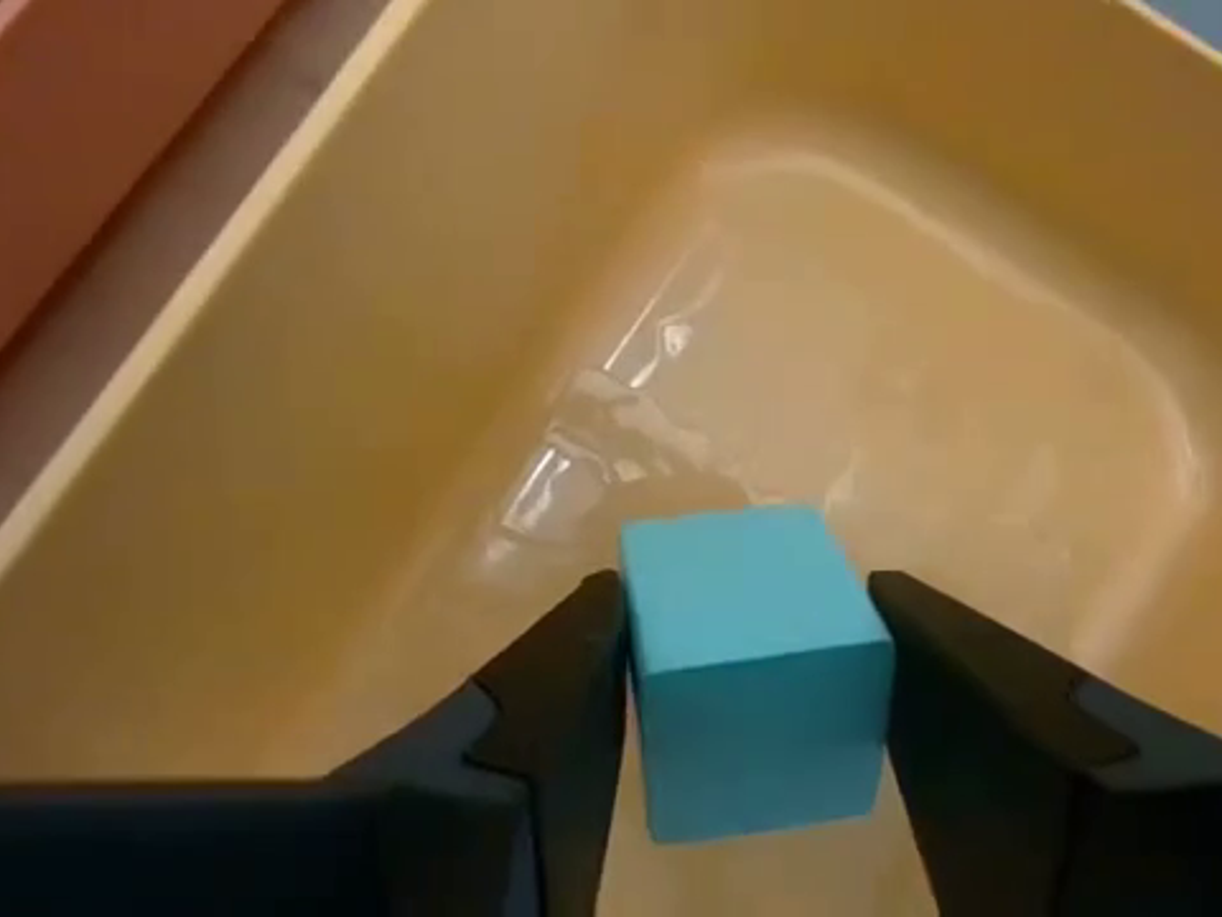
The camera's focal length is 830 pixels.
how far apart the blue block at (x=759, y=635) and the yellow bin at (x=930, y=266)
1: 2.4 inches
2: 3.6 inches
2
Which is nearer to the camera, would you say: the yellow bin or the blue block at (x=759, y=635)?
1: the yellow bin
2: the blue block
2
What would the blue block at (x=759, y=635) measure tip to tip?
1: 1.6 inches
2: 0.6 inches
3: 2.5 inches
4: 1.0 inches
1
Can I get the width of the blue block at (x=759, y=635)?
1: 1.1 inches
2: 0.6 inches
1
